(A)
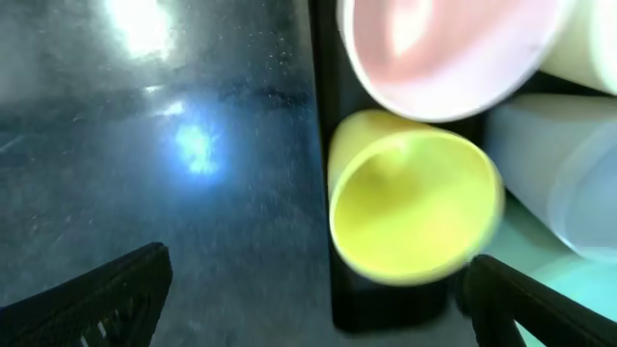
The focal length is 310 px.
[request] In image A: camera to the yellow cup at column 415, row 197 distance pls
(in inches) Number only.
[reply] 7.1
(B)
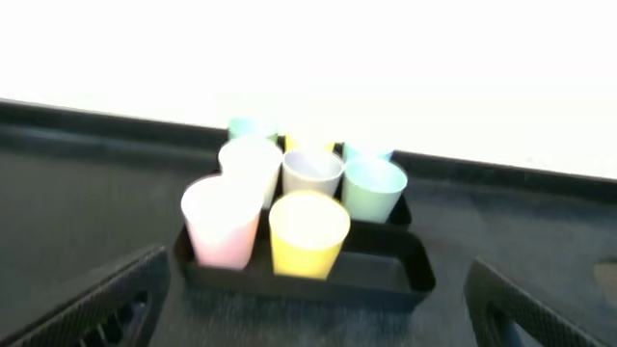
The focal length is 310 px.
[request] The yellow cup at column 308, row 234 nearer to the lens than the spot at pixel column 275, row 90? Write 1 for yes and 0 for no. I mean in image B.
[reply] 1
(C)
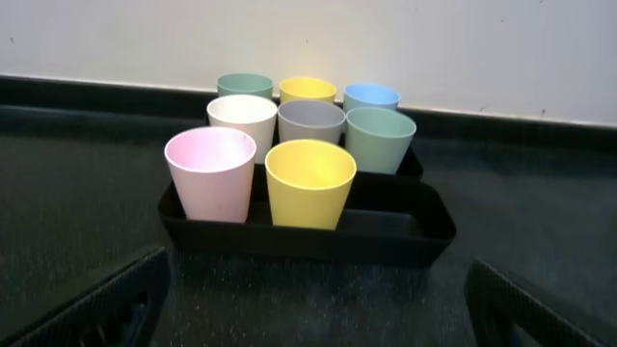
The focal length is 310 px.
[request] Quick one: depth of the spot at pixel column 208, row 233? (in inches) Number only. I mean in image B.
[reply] 11.1
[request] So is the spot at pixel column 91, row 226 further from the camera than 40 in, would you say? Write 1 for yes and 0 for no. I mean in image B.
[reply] 0
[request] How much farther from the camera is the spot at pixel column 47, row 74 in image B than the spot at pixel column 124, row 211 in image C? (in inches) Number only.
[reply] 6.2
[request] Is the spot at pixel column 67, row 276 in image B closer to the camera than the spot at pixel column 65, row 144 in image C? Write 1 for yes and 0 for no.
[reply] 1
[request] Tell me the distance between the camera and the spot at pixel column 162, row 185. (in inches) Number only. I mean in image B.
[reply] 17.4
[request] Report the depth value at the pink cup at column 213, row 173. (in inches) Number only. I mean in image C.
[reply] 9.5
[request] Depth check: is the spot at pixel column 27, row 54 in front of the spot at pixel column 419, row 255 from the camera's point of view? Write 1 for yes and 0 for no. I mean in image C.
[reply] 0
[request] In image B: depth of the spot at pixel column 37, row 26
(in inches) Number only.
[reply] 17.4
